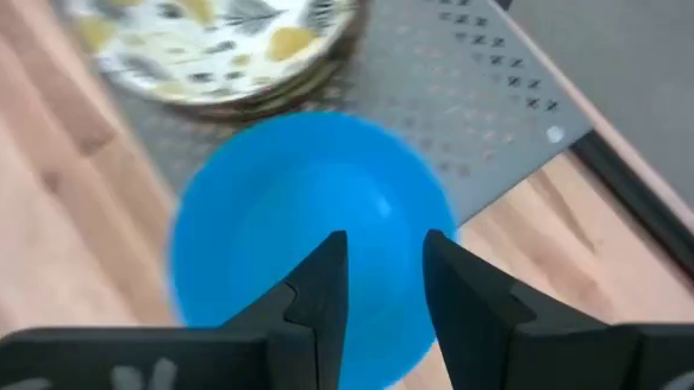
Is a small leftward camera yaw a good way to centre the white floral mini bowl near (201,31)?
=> yes
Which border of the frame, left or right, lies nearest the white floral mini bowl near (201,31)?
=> left
